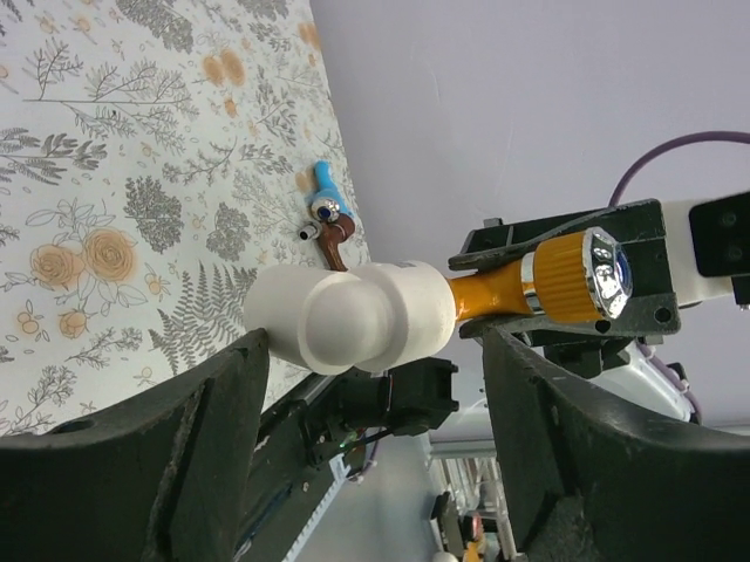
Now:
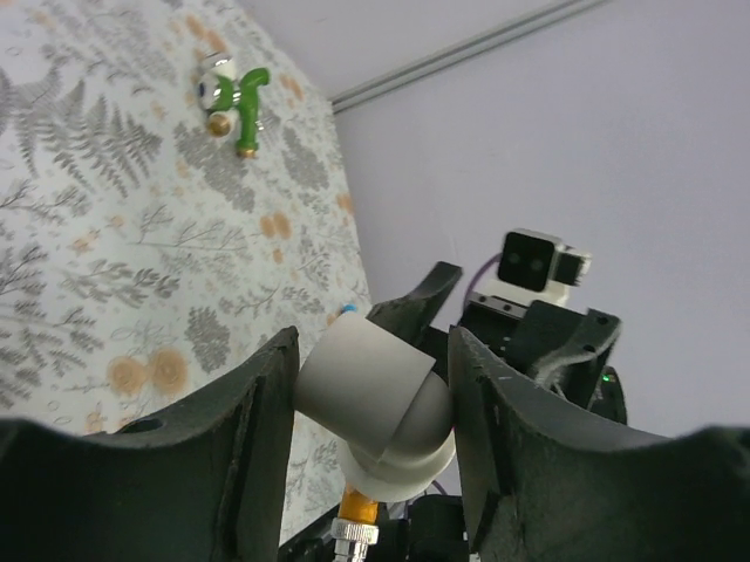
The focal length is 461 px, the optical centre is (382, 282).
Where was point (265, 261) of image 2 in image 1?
[215, 115]
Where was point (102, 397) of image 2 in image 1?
[31, 294]
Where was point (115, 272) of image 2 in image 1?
[13, 141]
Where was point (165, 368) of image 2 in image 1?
[106, 252]
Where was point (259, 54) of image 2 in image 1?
out of view
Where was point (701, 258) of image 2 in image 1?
[714, 99]
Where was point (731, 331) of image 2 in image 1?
[729, 183]
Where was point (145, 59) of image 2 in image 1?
out of view
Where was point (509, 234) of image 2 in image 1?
moved
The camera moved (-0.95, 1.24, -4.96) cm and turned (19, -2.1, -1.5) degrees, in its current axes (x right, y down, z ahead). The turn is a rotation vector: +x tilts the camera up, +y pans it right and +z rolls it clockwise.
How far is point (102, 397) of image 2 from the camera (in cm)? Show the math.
In image 1: (31, 294)
Lens distortion: small
Without the rotation = (31, 294) rotated by (-19, 2.1, 1.5) degrees = (34, 442)
Parallax in x = 34 - 102 = -68 px
Pixels from centre = 34 - 382 = -348 px
Depth = (focal length * move right - pixels from centre * move ahead) / parallax = (461 * (-0.95) - (-348) * (-4.96)) / (-68) = (-437.95 - 1726.08) / (-68) = -2164.03 / (-68) = 31.8 cm
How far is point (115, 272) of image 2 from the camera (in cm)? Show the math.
In image 1: (13, 141)
Lens distortion: small
Without the rotation = (13, 141) rotated by (-19, 2.1, 1.5) degrees = (57, 291)
Parallax in x = 57 - 115 = -58 px
Pixels from centre = 57 - 382 = -325 px
Depth = (focal length * move right - pixels from centre * move ahead) / parallax = (461 * (-0.95) - (-325) * (-4.96)) / (-58) = (-437.95 - 1612) / (-58) = -2049.95 / (-58) = 35.3 cm
